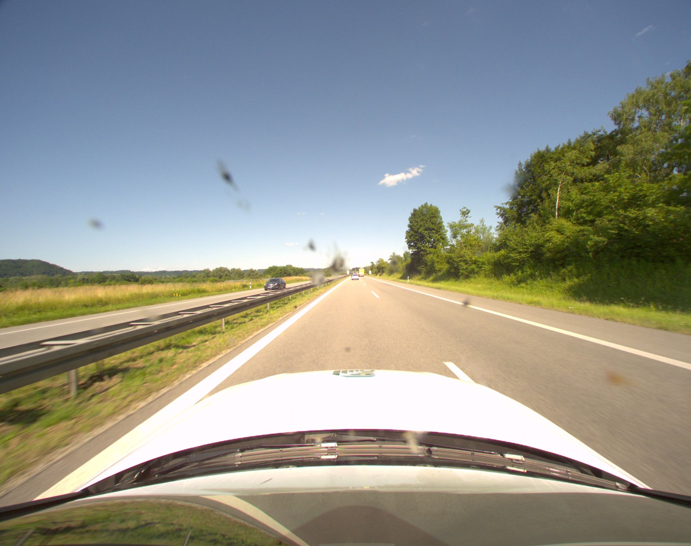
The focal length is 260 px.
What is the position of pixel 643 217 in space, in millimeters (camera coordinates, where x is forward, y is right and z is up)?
(11320, 12822, 2322)

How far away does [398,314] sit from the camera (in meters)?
9.40

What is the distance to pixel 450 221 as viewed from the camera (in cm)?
3021

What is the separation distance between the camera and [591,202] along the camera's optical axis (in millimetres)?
19416

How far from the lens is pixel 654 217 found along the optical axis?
11245mm

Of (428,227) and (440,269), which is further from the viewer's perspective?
(428,227)

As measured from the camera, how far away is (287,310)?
34.7ft

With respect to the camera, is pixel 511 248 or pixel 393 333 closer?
pixel 393 333

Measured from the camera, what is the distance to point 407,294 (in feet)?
58.2

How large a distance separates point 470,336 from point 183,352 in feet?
20.0

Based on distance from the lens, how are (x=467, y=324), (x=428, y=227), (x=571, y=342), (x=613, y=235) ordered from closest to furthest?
(x=571, y=342) → (x=467, y=324) → (x=613, y=235) → (x=428, y=227)

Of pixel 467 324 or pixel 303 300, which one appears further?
pixel 303 300

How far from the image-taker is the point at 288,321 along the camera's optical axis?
27.2 ft

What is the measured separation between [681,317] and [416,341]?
24.9 ft

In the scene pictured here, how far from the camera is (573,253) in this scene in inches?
615

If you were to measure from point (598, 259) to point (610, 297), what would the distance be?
3354 millimetres

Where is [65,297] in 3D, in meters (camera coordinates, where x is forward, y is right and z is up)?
(18.37, -20.22, -1.82)

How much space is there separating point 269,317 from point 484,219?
113ft

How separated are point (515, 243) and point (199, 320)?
22159mm

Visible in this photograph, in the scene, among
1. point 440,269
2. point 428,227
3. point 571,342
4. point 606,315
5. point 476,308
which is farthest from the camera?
point 428,227

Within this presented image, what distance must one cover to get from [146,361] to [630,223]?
63.3 feet

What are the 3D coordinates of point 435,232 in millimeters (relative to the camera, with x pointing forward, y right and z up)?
(43870, 14440, 6602)

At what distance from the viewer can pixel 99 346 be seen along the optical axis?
11.5 ft
